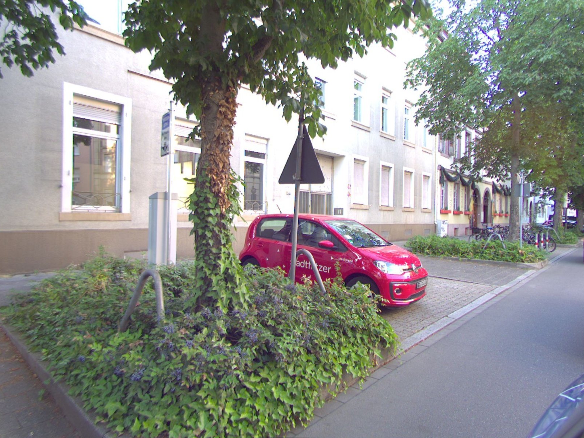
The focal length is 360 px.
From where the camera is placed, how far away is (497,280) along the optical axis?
8.78 metres

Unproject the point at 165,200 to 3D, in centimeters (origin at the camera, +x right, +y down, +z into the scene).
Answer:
(-1227, -173, 3484)

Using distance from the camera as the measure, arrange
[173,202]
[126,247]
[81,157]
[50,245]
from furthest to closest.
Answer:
[173,202], [81,157], [126,247], [50,245]

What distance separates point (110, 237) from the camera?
8110 millimetres

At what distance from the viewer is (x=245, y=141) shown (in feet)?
37.0

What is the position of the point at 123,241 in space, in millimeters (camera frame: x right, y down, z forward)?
(-3940, 507, 8356)

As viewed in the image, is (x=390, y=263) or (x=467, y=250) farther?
(x=467, y=250)

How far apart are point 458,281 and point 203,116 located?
24.1 ft

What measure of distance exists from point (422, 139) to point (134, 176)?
673 inches

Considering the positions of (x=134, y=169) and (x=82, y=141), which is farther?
(x=82, y=141)

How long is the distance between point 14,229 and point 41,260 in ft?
2.41

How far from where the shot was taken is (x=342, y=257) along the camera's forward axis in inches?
228

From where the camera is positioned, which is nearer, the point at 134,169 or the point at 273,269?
the point at 273,269

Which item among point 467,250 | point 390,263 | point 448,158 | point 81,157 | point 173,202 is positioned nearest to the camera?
point 390,263

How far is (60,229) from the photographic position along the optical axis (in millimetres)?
7370

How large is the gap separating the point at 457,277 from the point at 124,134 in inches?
341

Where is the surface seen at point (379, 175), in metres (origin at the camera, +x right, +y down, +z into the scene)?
(4.11, -1.98, 17.25)

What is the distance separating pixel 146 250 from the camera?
19.1 ft

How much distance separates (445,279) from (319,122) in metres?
6.93

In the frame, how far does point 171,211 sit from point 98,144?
68.7ft

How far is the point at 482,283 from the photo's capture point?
8315 millimetres

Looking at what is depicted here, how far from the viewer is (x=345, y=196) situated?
15.3m

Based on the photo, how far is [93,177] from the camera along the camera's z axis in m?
8.08
